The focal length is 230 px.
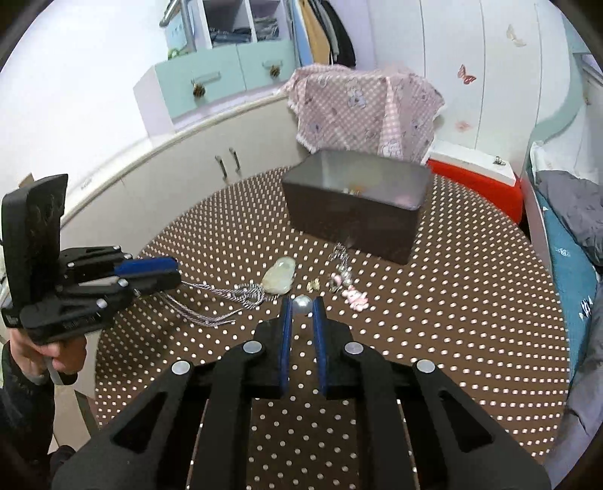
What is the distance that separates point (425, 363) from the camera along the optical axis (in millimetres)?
65

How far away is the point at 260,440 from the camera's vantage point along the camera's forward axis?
119 millimetres

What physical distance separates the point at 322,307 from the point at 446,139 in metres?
1.624

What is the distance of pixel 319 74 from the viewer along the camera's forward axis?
877 mm

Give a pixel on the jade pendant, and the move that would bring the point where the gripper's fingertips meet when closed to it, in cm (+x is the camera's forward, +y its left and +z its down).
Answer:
(280, 276), offset (9.0, 2.1, -0.7)

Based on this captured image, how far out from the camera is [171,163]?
641 mm

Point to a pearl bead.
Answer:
[302, 303]

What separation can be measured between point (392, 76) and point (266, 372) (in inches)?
39.58

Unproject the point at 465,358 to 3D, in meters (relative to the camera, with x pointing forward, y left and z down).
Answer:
(0.134, -0.131, 0.090)

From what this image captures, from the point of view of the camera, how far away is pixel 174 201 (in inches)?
27.56

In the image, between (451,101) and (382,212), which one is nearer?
(382,212)

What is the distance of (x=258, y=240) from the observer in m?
0.272

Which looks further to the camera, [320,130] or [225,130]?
[320,130]

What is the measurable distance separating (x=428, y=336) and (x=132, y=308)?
0.310 m

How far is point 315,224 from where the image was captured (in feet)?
0.817

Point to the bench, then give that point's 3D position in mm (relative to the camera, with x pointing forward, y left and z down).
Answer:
(452, 301), at (173, -137, 51)

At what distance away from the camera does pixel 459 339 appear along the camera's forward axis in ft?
0.483

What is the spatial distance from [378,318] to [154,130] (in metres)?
1.136

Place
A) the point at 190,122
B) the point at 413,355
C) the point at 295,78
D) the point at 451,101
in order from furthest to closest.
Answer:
the point at 451,101 → the point at 295,78 → the point at 190,122 → the point at 413,355

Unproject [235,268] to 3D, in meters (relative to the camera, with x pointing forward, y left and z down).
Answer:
(0.244, 0.071, 0.025)
